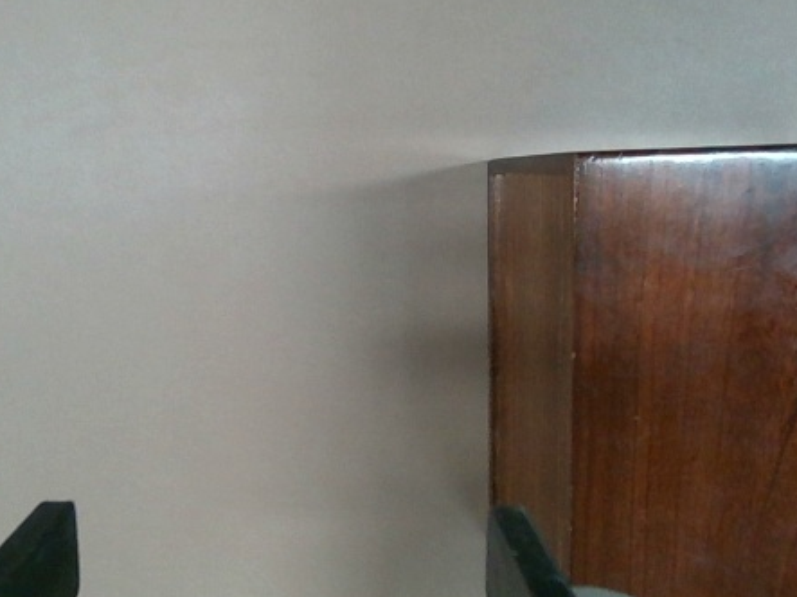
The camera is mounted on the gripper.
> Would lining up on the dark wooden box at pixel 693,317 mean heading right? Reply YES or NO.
YES
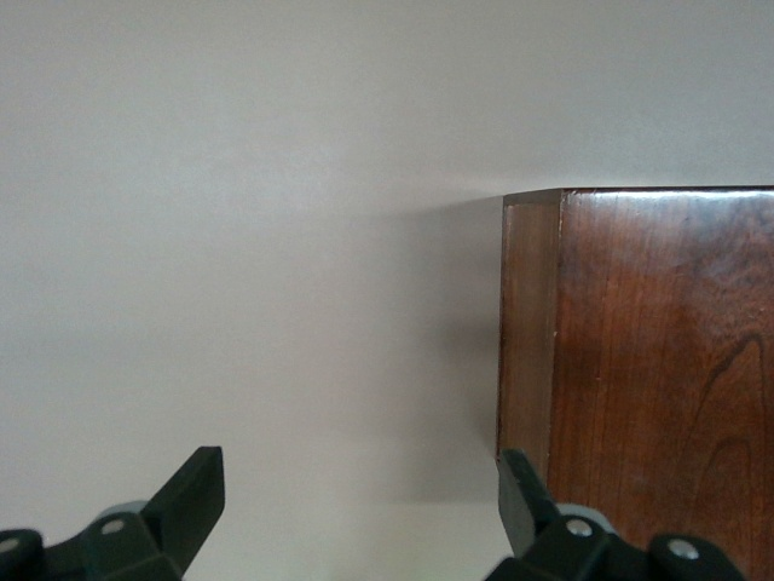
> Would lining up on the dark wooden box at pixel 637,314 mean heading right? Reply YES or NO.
YES
